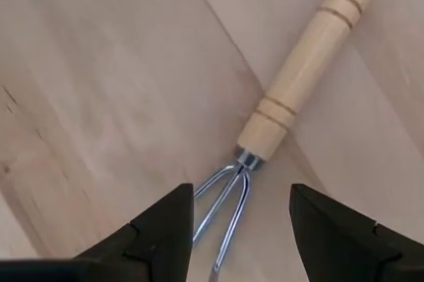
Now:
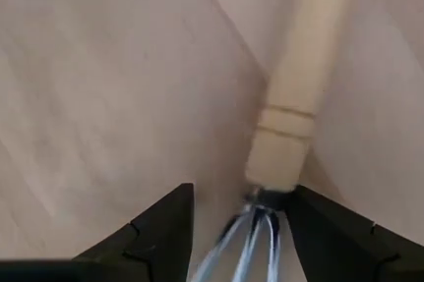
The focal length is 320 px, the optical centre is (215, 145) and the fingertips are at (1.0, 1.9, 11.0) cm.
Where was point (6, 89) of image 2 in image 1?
[63, 80]
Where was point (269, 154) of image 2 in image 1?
[258, 130]
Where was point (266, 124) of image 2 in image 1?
[261, 109]
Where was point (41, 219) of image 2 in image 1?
[87, 176]
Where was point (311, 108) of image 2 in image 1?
[295, 107]
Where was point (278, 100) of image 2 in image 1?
[274, 95]
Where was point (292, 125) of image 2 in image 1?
[280, 115]
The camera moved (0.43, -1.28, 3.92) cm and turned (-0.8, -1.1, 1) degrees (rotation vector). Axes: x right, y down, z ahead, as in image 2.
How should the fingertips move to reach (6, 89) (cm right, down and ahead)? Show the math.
In image 1: (63, 80)
Lens distortion: small
Without the rotation = (63, 80) rotated by (0.8, 1.1, -1) degrees = (69, 79)
Shift in x = 69 − 6 = 63 px
Pixels from centre = 69 − 215 = -146 px
Depth = (focal length × move right − pixels from centre × move ahead) ÷ shift = (320 × 0.43 − (-146) × 3.92) ÷ 63 = (137.6 − (-572.32)) ÷ 63 = 709.92 ÷ 63 = 11.3 cm
Right of the camera = (x − centre x) × depth ÷ focal length = (6 − 215) × 11.3 ÷ 320 = -7.4 cm
Down from the camera = (y − centre y) × depth ÷ focal length = (89 − 145) × 11.3 ÷ 320 = -2.0 cm
From the fingertips = (right, down, depth) − fingertips = (-7.4, -2.0, 11.3) − (1.0, 1.9, 11.0) = (-8.4, -3.9, 0.3) cm
If I closed now, would that point be between the fingertips? no
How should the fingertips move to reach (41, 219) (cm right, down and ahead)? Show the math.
In image 1: (87, 176)
Lens distortion: small
Without the rotation = (87, 176) rotated by (0.8, 1.1, -1) degrees = (95, 173)
Shift in x = 95 − 41 = 54 px
Pixels from centre = 95 − 215 = -120 px
Depth = (focal length × move right − pixels from centre × move ahead) ÷ shift = (320 × 0.43 − (-120) × 3.92) ÷ 54 = (137.6 − (-470.4)) ÷ 54 = 608 ÷ 54 = 11.3 cm
Right of the camera = (x − centre x) × depth ÷ focal length = (41 − 215) × 11.3 ÷ 320 = -6.1 cm
Down from the camera = (y − centre y) × depth ÷ focal length = (219 − 145) × 11.3 ÷ 320 = 2.6 cm
From the fingertips = (right, down, depth) − fingertips = (-6.1, 2.6, 11.3) − (1.0, 1.9, 11.0) = (-7.1, 0.7, 0.3) cm
If I closed now, would that point be between the fingertips? no
